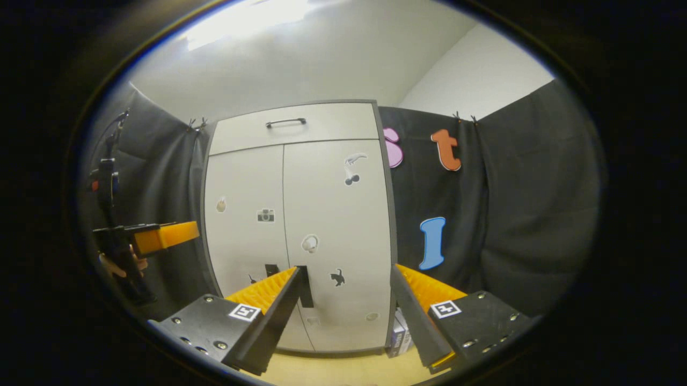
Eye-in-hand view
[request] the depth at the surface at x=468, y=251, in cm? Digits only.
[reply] 72.3
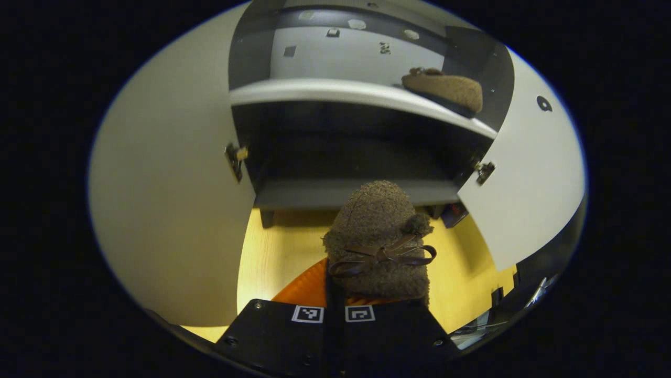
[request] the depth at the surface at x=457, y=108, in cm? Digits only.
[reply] 20.5
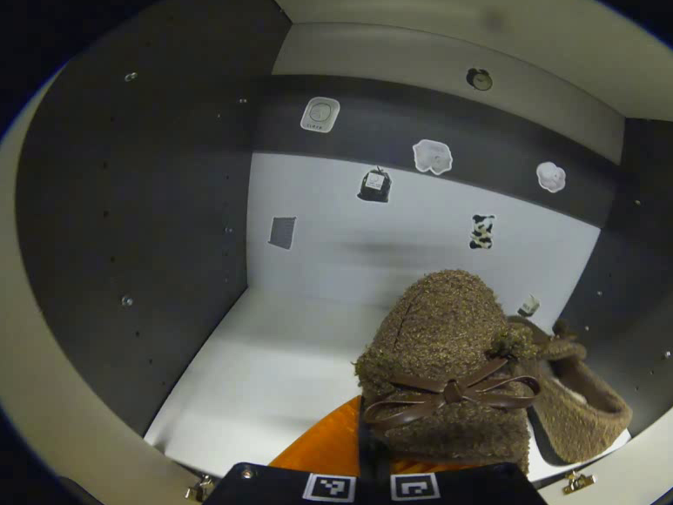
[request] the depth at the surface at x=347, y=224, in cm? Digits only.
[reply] 32.6
